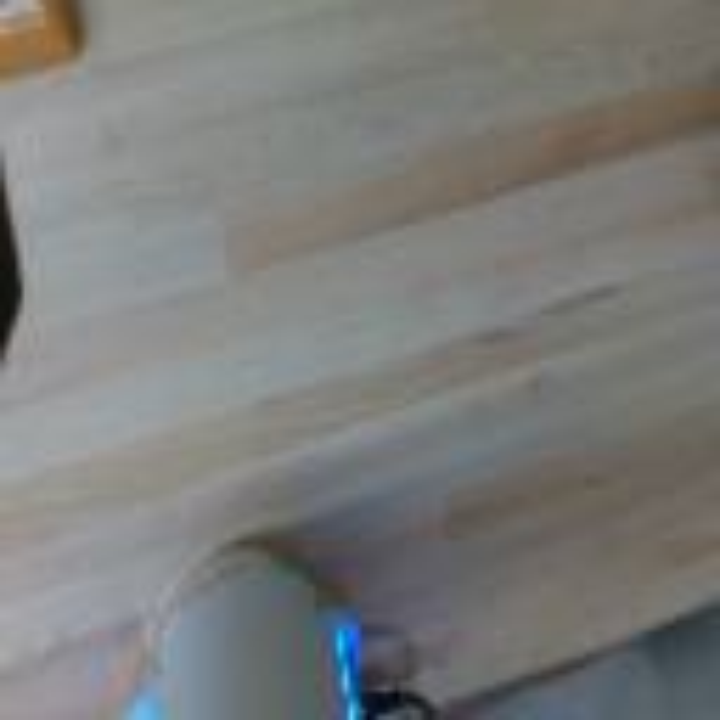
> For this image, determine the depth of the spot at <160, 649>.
approximately 50.5 cm
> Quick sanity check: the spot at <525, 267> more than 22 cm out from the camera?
yep
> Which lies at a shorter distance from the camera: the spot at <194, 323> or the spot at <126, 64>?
the spot at <126, 64>
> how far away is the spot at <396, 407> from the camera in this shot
approximately 52.1 cm
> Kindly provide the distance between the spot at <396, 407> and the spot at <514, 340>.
approximately 9.8 cm
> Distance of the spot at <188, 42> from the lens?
approximately 39.7 cm
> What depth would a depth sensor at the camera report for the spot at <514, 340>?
approximately 52.9 cm
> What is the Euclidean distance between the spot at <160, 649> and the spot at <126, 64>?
approximately 30.3 cm
